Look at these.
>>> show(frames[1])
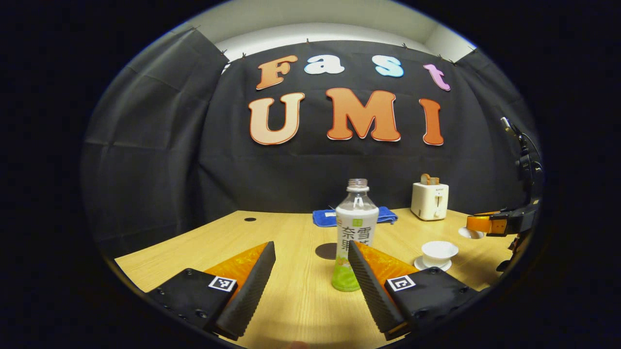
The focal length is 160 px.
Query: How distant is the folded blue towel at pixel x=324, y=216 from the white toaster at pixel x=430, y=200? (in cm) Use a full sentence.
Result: The actual distance between the white toaster at pixel x=430, y=200 and the folded blue towel at pixel x=324, y=216 is close to 46.8 centimeters.
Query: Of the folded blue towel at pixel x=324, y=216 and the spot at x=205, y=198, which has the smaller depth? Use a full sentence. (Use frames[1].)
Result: From the camera's viewpoint, the closer of the folded blue towel at pixel x=324, y=216 and the spot at x=205, y=198 is the folded blue towel at pixel x=324, y=216.
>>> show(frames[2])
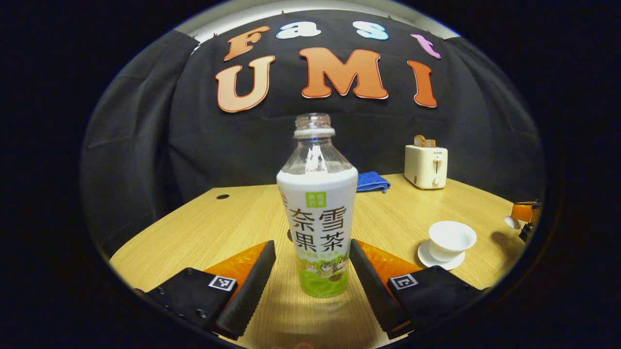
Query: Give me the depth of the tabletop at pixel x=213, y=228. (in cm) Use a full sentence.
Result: In this image, the depth of the tabletop at pixel x=213, y=228 is roughly 33.7 centimeters.
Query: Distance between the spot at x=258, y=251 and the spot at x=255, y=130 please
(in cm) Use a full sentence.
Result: The real-world distance between the spot at x=258, y=251 and the spot at x=255, y=130 is approximately 57.1 centimeters.
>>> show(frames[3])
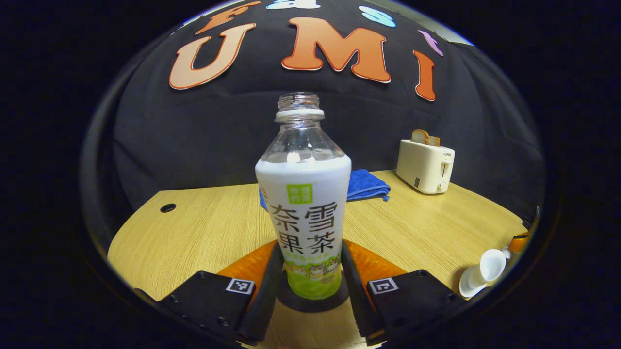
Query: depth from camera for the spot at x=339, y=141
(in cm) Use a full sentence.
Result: The camera sees the spot at x=339, y=141 at a depth of 47.6 centimeters.
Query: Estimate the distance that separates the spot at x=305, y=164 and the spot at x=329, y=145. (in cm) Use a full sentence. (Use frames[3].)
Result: Between the spot at x=305, y=164 and the spot at x=329, y=145, the distance is 2.2 centimeters.
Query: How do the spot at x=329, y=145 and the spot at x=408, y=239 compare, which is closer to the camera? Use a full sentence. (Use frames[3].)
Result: Checking the spot at x=329, y=145 against the spot at x=408, y=239, the one with less depth is the spot at x=329, y=145.
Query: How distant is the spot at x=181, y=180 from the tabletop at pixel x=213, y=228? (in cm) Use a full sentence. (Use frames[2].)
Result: The actual distance between the tabletop at pixel x=213, y=228 and the spot at x=181, y=180 is close to 58.0 centimeters.
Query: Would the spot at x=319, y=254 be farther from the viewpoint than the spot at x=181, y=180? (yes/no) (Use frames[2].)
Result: no
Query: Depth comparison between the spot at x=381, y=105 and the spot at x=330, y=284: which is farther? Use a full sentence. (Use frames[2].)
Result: Seen from the camera, of the spot at x=381, y=105 and the spot at x=330, y=284 the further one is the spot at x=381, y=105.
